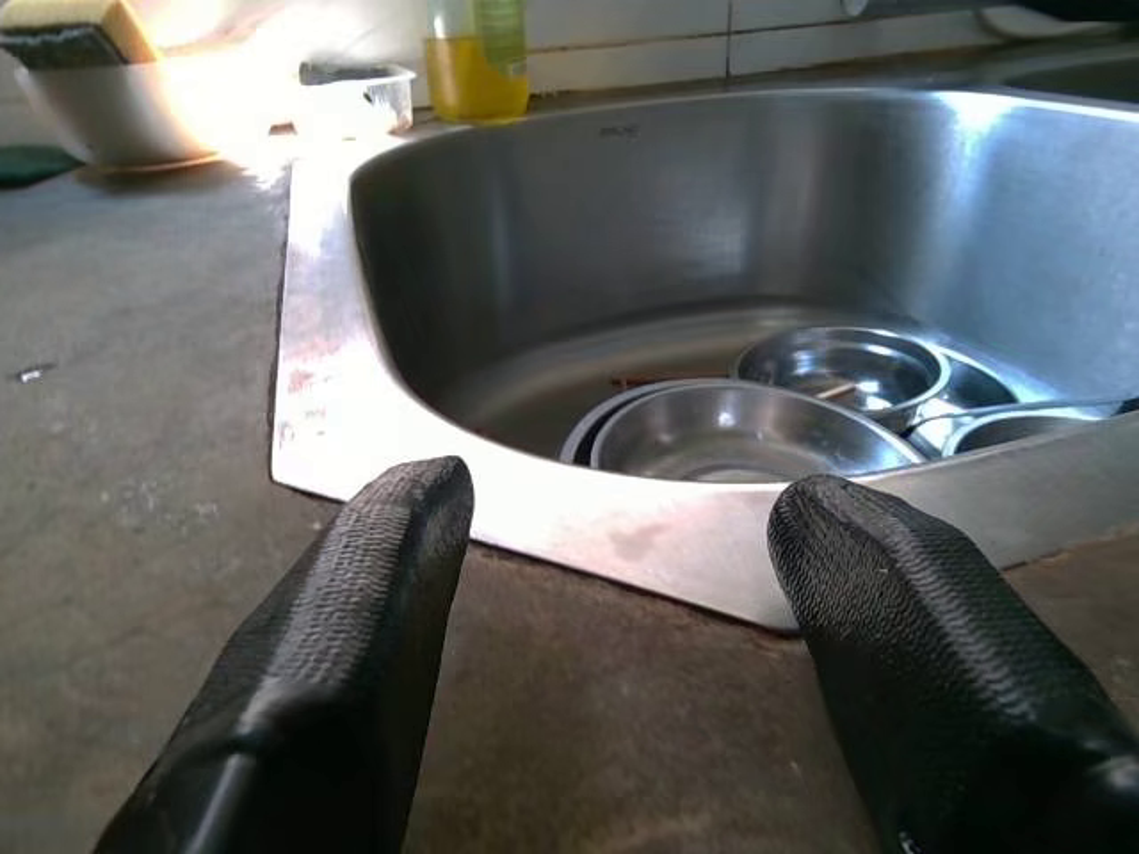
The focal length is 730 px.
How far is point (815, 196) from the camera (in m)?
0.570
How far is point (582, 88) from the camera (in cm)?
57.5
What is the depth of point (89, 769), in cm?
9.1
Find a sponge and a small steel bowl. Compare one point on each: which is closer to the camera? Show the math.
Sponge: pixel (48, 34), depth: about 36.7 cm
Small steel bowl: pixel (718, 431), depth: about 41.7 cm
Compare the depths: 36.7 < 41.7
Answer: sponge
